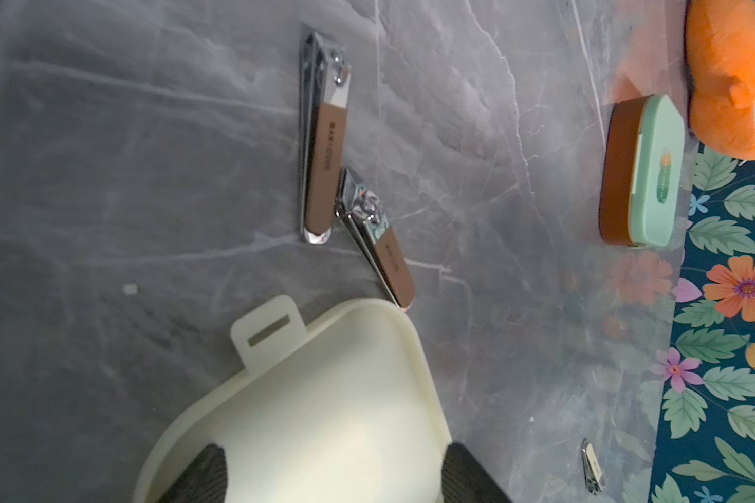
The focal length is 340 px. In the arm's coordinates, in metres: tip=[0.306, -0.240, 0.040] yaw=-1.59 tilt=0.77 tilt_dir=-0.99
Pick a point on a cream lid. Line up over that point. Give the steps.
Cream lid: pixel (317, 409)
Spot straight below the gripper: (291, 422)
Offset right in the image ≈ 0.010 m
Offset up in the image ≈ 0.001 m
Image right, in the arm's axes = (cos(yaw), sin(yaw)) = (cos(-1.59), sin(-1.59)) = (-0.019, -1.000)
Image up, in the arm's axes = (-sin(yaw), cos(yaw)) = (1.000, -0.019)
Move = offset right × image right + offset up × image up = 0.010 × (-0.019, -1.000) + 0.001 × (1.000, -0.019) = (0.001, -0.010) m
Goal = tip + move = (0.306, -0.240) + (0.001, -0.010) = (0.307, -0.250) m
Distance to move = √(0.001² + (-0.010)²) = 0.010 m
Lined up before moving (within 0.02 m)? 0.010 < 0.02, so yes
